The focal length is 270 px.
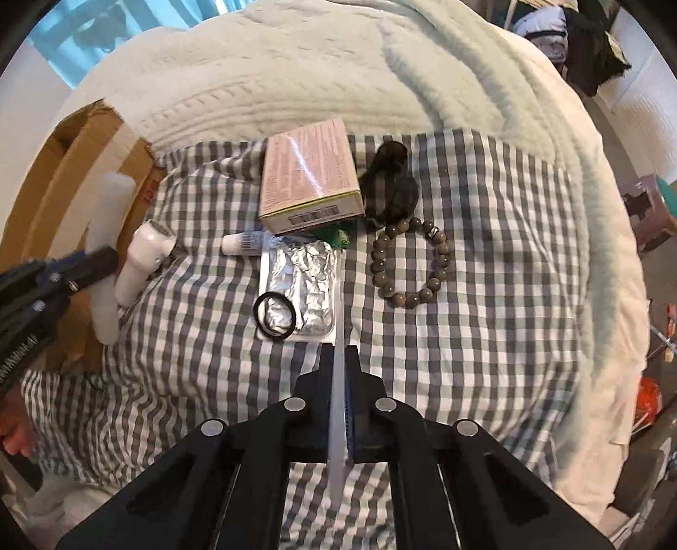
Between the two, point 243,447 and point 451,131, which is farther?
point 451,131

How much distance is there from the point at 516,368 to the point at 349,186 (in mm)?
215

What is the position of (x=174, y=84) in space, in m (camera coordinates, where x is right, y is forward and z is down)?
(-0.266, 0.285, -0.312)

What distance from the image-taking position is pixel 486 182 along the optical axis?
216 millimetres

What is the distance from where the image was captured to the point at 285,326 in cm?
21.4

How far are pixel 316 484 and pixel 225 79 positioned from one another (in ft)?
1.642

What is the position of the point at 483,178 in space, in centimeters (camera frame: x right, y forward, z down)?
(14.1, 21.7, -9.4)

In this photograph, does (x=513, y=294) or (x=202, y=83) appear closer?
(x=513, y=294)

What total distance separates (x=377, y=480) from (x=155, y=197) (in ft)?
1.263

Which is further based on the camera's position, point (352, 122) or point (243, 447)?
point (352, 122)

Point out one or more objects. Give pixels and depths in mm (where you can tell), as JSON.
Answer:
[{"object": "black hair tie", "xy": [276, 316]}, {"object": "thin grey comb", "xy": [338, 417], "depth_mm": 79}]

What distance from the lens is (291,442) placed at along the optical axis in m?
0.066

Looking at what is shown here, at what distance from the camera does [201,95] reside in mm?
265

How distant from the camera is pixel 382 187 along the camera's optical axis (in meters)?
0.235

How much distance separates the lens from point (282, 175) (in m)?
0.198

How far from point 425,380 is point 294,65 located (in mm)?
392

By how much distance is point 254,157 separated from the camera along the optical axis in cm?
24.2

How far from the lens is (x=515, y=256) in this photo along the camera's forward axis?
0.204m
